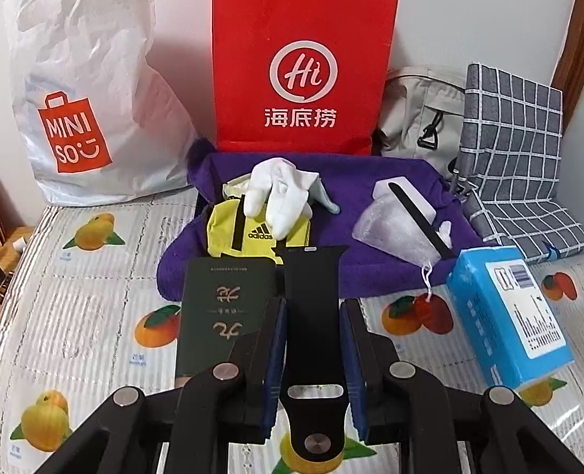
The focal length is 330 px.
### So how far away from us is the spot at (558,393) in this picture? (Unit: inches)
9.6 in

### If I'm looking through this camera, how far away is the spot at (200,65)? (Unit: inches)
17.8 in

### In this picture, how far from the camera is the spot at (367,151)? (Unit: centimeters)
47.3 cm

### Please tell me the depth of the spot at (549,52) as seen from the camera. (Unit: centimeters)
46.1 cm

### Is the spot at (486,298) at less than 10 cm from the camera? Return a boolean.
false

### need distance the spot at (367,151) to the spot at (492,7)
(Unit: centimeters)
38.9 cm

